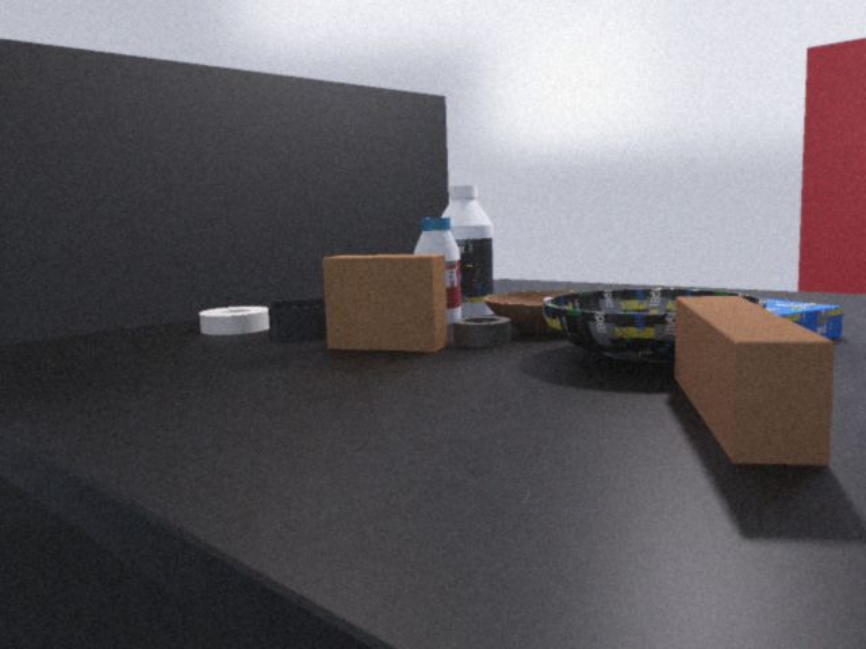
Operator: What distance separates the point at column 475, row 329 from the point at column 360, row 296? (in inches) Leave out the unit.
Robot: 3.9
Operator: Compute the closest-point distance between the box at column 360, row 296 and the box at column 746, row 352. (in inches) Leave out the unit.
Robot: 7.7
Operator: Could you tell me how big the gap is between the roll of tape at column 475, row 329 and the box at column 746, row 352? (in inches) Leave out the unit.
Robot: 6.9
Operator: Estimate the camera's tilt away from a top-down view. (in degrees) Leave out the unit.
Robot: 82
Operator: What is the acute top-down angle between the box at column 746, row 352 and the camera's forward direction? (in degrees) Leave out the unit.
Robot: 10
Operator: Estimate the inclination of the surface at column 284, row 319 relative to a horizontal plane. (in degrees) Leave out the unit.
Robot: 90
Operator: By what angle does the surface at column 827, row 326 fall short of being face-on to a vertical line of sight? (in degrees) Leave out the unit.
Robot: 90
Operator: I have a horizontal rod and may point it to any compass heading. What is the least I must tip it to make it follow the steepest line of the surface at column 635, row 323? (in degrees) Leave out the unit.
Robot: 82
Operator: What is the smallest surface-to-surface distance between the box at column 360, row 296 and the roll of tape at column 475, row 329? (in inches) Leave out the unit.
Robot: 0.3
